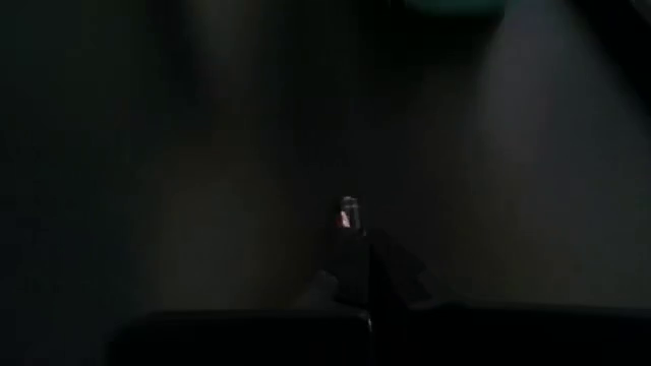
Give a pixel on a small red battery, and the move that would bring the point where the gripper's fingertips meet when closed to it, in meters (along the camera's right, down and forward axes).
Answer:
(349,212), offset (-0.003, -0.008, 0.018)

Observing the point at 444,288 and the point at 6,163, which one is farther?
the point at 6,163

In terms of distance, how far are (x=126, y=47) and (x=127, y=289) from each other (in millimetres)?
110

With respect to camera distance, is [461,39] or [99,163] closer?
[99,163]

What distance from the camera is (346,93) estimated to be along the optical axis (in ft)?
0.507

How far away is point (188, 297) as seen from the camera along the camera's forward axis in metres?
0.108

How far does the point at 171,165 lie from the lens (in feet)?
0.420

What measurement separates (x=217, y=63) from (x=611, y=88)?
0.680 feet

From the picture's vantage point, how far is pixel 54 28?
0.150 metres

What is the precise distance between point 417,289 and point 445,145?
0.320ft

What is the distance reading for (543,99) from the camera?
0.555 feet

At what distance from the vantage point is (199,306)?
0.108 metres

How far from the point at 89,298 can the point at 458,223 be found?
133 millimetres

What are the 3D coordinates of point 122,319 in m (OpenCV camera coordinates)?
(-0.065, 0.042, 0.103)

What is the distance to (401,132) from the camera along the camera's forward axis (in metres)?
0.149

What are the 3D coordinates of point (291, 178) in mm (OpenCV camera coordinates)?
(-15, -3, 132)

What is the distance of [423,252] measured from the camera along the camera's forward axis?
0.411ft

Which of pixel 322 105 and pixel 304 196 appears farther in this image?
pixel 322 105
